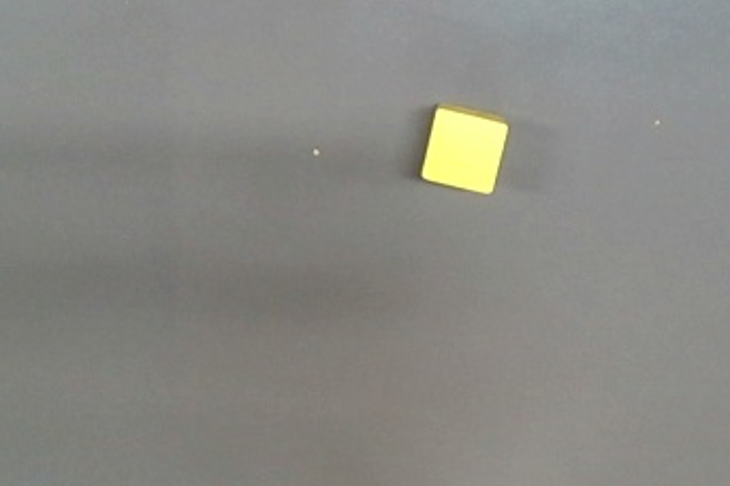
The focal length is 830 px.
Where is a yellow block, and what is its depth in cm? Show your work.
Pixel: (464, 152)
Edges: (457, 186), (473, 111)
Span in pixels = sqrt((473 - 457)^2 + (186 - 111)^2) = 77 px
Actual span ≈ 5.1 cm
Depth = focal length * actual span / span in pixels = 830 * 5.1 / 77 = 55.0 cm
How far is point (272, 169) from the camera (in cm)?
61.2
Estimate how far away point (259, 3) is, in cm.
58.4
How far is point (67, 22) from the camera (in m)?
0.595
